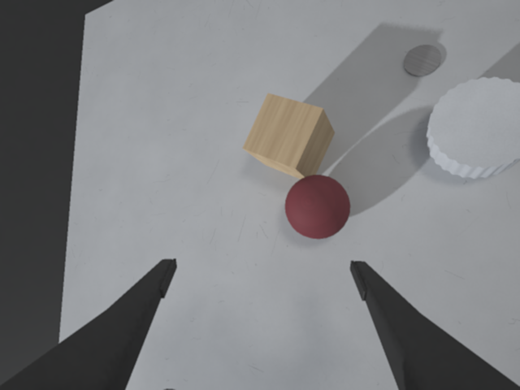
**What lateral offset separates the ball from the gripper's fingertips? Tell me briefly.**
Around 3cm to the right.

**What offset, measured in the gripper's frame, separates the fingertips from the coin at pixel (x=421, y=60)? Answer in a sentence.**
Move the gripper 10cm to the right, 7cm up and 12cm forward.

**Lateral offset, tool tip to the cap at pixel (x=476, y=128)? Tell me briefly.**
For the cap at pixel (x=476, y=128): 11cm to the right.

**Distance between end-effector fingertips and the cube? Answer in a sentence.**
I estimate 9cm.

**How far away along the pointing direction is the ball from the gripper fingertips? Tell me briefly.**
6cm forward.

